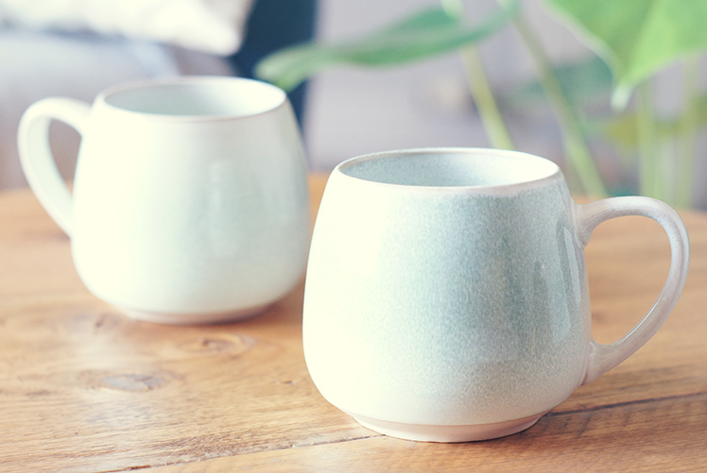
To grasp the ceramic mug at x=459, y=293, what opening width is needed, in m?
It measures about 0.119 m.

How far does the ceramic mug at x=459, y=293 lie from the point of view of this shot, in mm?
360 mm from the camera.

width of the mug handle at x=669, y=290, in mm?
About 36 mm, judging by the image.

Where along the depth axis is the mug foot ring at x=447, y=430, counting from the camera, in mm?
Roughly 376 mm.

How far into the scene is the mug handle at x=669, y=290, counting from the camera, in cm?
Roughly 39.4 cm.

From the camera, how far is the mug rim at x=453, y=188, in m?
Its depth is about 0.361 m.

